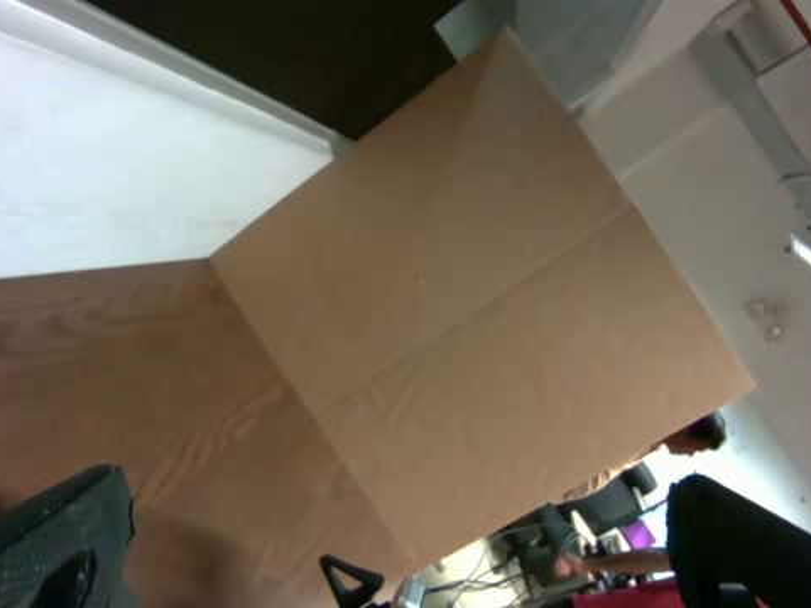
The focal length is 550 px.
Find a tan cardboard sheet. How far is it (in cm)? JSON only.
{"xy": [494, 343], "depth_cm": 109.6}
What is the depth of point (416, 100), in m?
1.056
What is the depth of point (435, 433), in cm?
114.7
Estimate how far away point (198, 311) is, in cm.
104.8
